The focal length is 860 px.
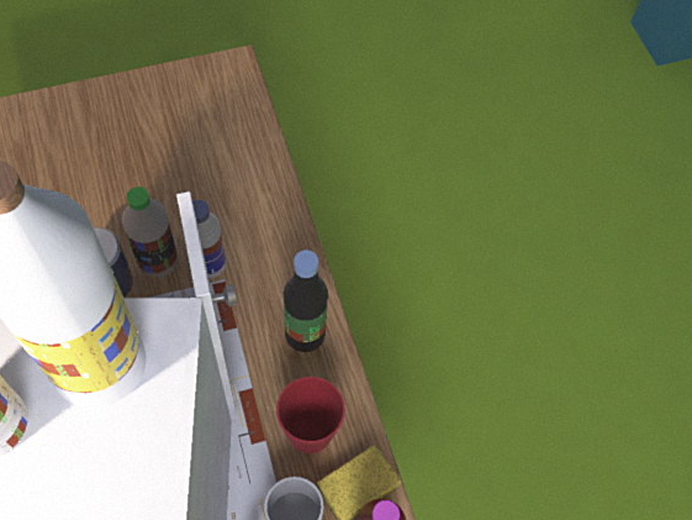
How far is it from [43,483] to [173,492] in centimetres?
11.3

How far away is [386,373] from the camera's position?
6.274 ft

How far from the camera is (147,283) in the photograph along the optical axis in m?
1.289

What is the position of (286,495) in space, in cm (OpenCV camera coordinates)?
(-8.0, 31.7, 114.8)

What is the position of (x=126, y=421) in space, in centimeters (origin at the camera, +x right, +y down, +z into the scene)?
(-19.9, 14.7, 77.4)

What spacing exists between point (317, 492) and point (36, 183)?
0.679 meters

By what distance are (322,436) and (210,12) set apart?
1.551m

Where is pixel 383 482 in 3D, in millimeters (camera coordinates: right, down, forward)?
(49, 295, 1136)

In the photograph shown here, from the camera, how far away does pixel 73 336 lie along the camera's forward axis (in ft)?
2.101

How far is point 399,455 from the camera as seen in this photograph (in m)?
1.828

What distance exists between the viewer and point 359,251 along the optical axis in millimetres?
2053

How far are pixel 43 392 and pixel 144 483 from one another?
0.130 meters

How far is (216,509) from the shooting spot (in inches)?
39.26

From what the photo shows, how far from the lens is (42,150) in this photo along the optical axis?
1.390 meters

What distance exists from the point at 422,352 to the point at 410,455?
237mm

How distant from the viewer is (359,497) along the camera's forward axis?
3.691 feet

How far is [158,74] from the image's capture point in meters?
1.473
